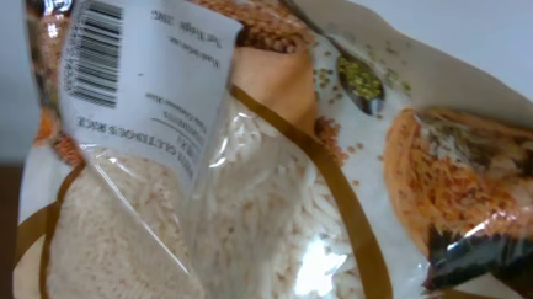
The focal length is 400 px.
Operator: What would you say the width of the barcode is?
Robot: approx. 1.3 centimeters
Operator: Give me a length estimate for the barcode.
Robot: approx. 2.8 centimeters
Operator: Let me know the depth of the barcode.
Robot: approx. 11.0 centimeters
